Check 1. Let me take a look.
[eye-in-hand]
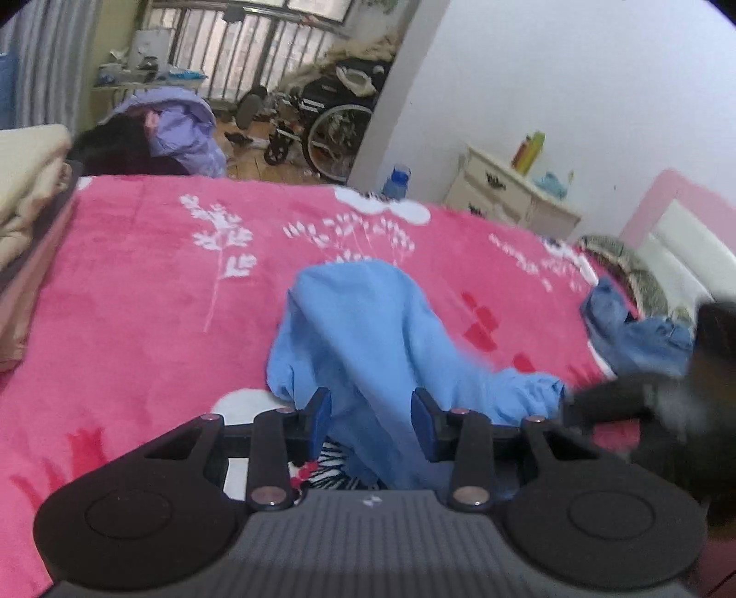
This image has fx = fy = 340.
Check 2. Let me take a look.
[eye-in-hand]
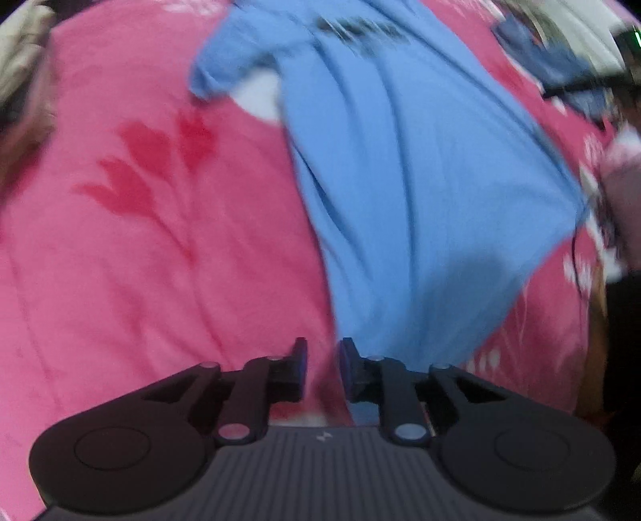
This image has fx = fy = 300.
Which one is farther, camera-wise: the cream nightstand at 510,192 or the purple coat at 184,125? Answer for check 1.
Looks like the cream nightstand.

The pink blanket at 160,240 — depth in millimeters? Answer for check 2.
173 millimeters, roughly.

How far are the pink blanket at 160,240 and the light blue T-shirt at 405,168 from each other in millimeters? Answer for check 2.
Around 192 millimeters, point to point.

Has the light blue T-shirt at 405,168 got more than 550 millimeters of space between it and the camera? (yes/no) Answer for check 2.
no

